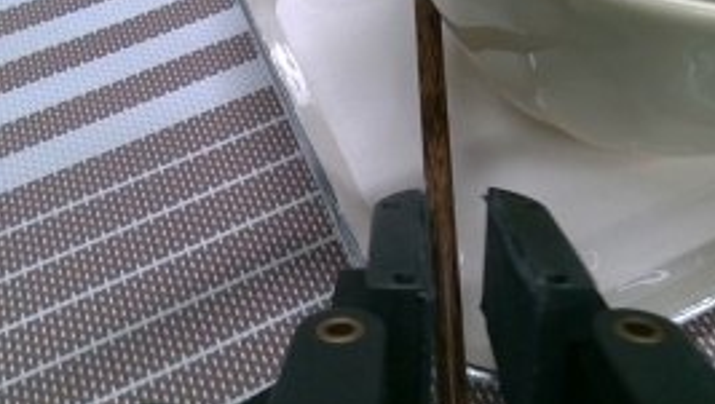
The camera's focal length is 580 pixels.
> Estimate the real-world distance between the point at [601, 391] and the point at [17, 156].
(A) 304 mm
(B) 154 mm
B
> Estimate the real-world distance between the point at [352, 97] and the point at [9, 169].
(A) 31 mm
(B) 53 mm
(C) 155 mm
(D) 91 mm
D
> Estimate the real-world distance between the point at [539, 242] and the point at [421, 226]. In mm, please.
18 mm.
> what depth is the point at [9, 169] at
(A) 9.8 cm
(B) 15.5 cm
B
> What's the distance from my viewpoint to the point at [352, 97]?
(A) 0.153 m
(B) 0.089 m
A
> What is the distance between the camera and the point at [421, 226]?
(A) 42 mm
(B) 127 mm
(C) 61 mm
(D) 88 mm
D
